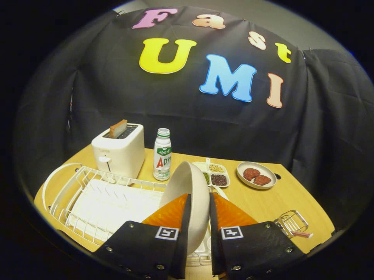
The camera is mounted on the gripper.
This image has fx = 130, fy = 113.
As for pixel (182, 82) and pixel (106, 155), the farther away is pixel (182, 82).
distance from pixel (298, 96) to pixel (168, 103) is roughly 103.1 cm
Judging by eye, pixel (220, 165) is 52.0 cm from the camera.
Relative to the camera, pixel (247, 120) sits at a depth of 76.2 cm.
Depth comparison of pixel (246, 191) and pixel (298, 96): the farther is pixel (298, 96).
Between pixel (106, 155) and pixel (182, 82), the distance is 60.7 cm.
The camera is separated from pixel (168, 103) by 71.3 cm.
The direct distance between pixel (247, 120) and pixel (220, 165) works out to 44.6 cm.
